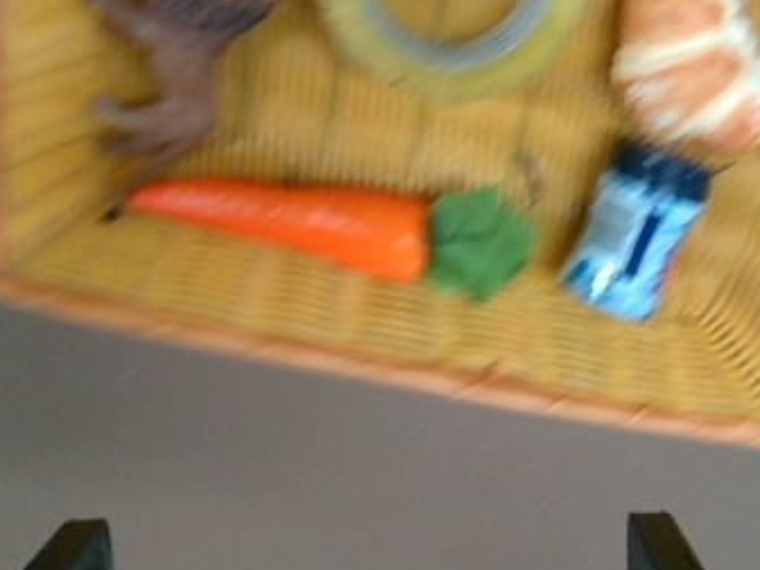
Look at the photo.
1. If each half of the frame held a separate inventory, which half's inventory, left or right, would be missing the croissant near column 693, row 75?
left
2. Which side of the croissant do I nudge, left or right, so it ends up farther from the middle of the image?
left
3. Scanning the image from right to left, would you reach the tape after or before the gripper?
before
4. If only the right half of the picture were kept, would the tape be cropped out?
no
